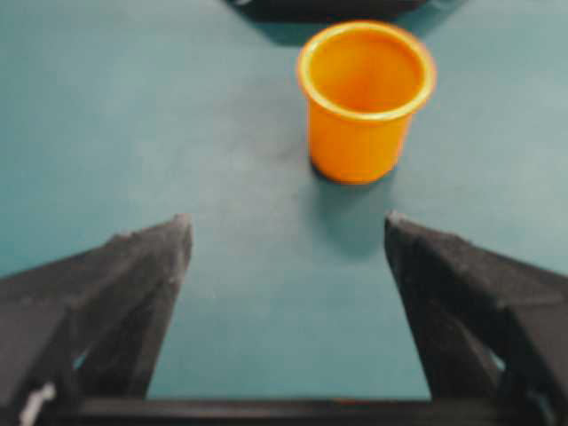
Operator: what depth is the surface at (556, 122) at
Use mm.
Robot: 300 mm
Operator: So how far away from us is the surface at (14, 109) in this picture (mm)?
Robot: 311 mm
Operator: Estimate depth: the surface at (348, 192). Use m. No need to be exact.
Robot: 0.28 m
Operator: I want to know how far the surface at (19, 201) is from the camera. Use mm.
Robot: 278 mm
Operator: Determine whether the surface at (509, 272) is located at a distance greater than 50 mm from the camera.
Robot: yep
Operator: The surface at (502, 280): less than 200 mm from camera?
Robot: yep
